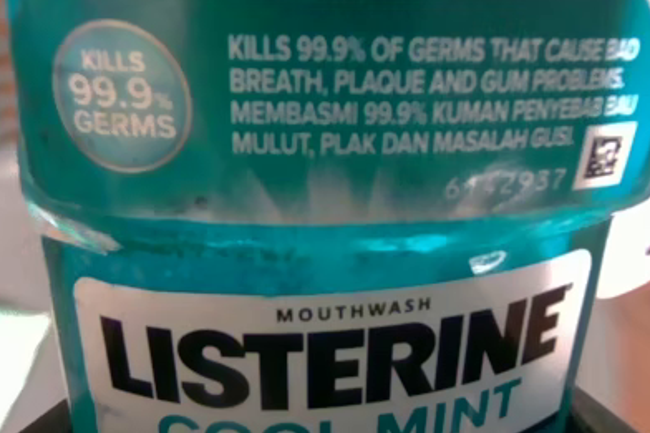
The distance separating the blue listerine bottle from the fingertips is 6.9cm.
